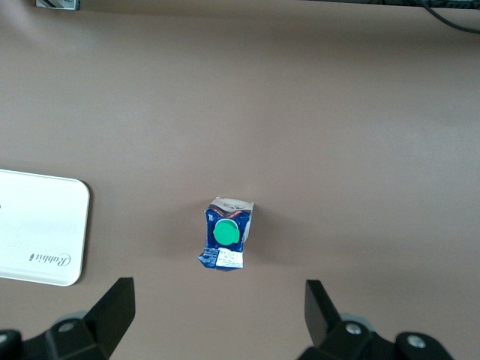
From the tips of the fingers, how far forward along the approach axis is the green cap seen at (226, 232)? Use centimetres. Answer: 22 cm
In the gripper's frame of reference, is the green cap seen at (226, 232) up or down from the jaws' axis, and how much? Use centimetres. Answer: 3 cm down
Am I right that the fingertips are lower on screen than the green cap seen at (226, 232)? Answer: yes
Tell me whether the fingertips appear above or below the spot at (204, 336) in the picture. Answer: above
